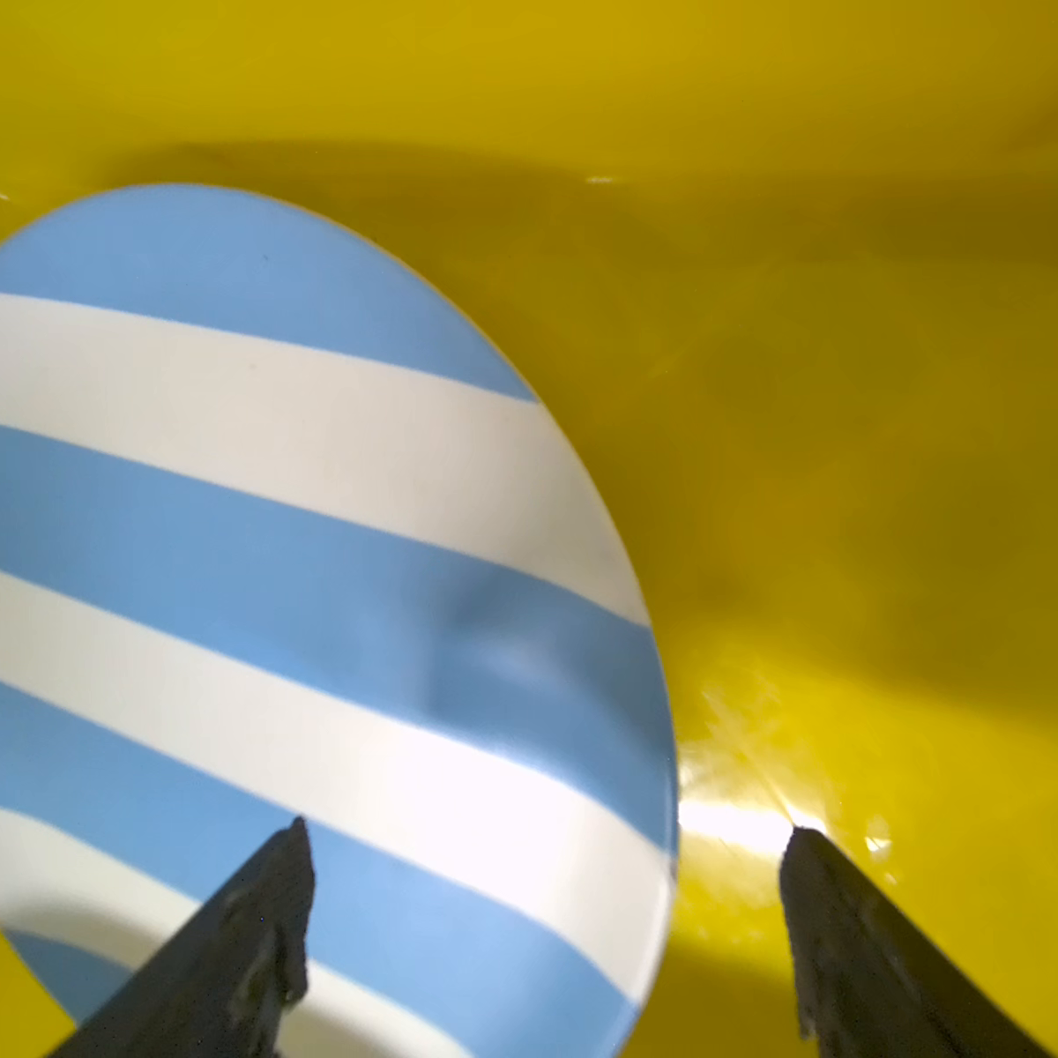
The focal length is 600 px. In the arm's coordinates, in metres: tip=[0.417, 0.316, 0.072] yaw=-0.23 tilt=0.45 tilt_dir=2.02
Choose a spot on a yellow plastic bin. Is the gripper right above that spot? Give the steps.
Yellow plastic bin: pixel (935, 288)
Where the gripper would land: (553, 813)
Offset right in the image ≈ 0.063 m
Offset up in the image ≈ 0.087 m
Image right, in the arm's axes = (cos(yaw), sin(yaw)) = (cos(-0.23), sin(-0.23)) = (0.974, -0.228)
Image up, in the arm's axes = (-sin(yaw), cos(yaw)) = (0.228, 0.974)
Move = offset right * image right + offset up * image up = 0.063 * (0.974, -0.228) + 0.087 * (0.228, 0.974) = (0.081, 0.070) m
Target = tip + move = (0.417, 0.316) + (0.081, 0.070) = (0.498, 0.386) m
Length of the move = sqrt(0.081^2 + 0.070^2) = 0.107 m
Lined up (within 0.02 m)? 0.107 >= 0.02, so no
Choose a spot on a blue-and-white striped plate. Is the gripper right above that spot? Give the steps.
Blue-and-white striped plate: pixel (259, 585)
Where the gripper would land: (553, 813)
Offset right in the image ≈ -0.064 m
Offset up in the image ≈ 0.034 m
Image right, in the arm's axes = (cos(yaw), sin(yaw)) = (cos(-0.23), sin(-0.23)) = (0.974, -0.228)
Image up, in the arm's axes = (-sin(yaw), cos(yaw)) = (0.228, 0.974)
Move = offset right * image right + offset up * image up = -0.064 * (0.974, -0.228) + 0.034 * (0.228, 0.974) = (-0.055, 0.048) m
Target = tip + move = (0.417, 0.316) + (-0.055, 0.048) = (0.362, 0.364) m
Length of the move = sqrt((-0.055)^2 + 0.048^2) = 0.073 m
Lined up (within 0.02 m)? 0.073 >= 0.02, so no
